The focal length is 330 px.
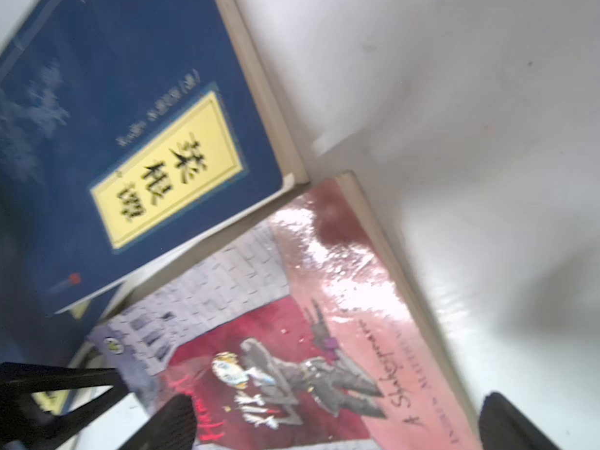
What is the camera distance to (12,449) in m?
0.235

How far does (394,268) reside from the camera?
0.122 m

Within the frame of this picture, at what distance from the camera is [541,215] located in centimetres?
9.2

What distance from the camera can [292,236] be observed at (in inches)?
5.19

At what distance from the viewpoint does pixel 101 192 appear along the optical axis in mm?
172

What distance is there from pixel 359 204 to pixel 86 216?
14.5 cm

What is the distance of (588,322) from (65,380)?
28.0cm

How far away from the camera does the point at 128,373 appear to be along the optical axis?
22.5 centimetres

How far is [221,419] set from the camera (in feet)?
0.635

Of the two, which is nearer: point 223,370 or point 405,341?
point 405,341

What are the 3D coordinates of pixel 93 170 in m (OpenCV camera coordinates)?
(-0.099, -0.025, 0.172)

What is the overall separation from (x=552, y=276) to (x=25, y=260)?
0.954 ft

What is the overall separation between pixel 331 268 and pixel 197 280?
7.2 cm

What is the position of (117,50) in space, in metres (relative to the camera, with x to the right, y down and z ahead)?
(-0.077, -0.070, 0.150)

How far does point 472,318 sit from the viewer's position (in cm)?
11.2

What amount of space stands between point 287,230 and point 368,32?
72 mm

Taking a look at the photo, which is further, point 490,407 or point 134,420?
point 134,420

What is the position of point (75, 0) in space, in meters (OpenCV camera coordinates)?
(-0.099, -0.094, 0.158)

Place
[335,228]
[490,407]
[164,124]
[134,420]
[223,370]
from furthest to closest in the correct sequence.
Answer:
[134,420]
[223,370]
[164,124]
[335,228]
[490,407]

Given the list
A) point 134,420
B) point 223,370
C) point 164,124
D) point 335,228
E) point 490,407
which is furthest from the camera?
point 134,420

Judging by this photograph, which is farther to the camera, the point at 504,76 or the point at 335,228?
the point at 335,228

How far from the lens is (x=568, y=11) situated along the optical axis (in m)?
0.078

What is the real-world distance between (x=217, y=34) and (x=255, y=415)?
16.8 centimetres
